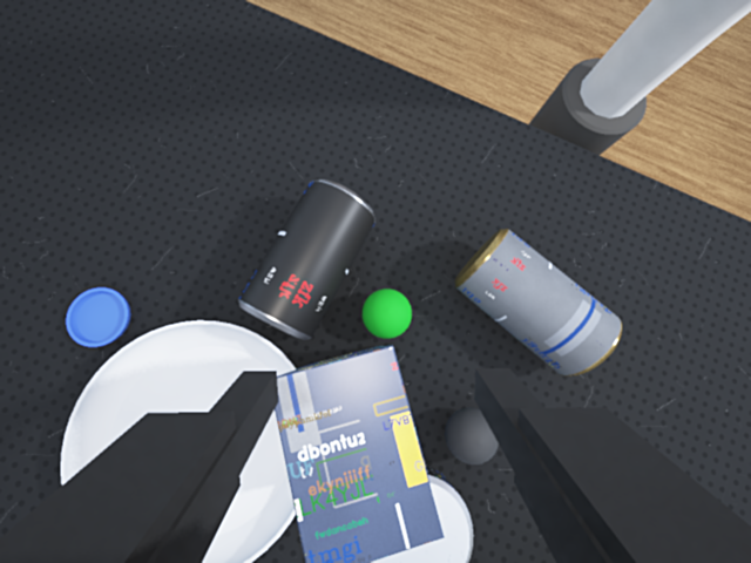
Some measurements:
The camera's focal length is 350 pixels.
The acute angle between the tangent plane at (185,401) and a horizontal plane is 0 deg.
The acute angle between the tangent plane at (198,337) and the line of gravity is 55 deg.
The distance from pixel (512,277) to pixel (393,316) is 97 millimetres.
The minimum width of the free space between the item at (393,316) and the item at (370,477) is 8 millimetres.
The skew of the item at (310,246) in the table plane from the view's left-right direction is 62 deg.
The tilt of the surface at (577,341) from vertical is 62 deg.
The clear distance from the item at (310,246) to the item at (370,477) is 20 millimetres.
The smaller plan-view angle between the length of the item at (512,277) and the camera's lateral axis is 41 deg.
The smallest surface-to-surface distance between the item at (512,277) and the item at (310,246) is 86 millimetres.
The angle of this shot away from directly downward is 11 deg.
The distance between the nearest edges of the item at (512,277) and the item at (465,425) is 66 millimetres.
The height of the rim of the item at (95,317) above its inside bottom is 6 millimetres.
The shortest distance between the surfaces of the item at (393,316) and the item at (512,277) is 43 millimetres.
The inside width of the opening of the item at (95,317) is 46 millimetres.
